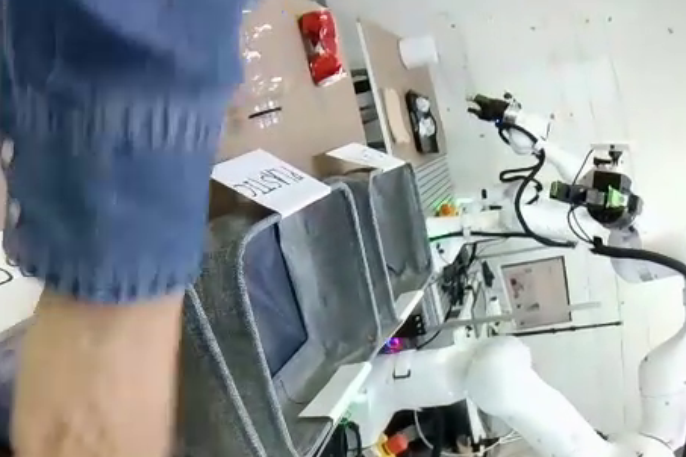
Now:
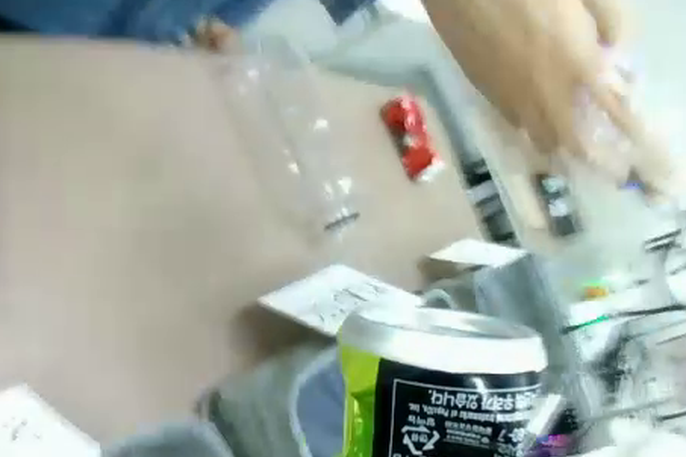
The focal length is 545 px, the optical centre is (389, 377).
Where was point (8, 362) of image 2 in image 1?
out of view
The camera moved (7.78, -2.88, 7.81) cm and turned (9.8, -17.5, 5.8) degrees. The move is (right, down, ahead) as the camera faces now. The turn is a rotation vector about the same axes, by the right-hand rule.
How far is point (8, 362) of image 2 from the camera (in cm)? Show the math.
Same point in image 1: out of view, so can't triangulate
Estimated depth ≈ 29.9 cm
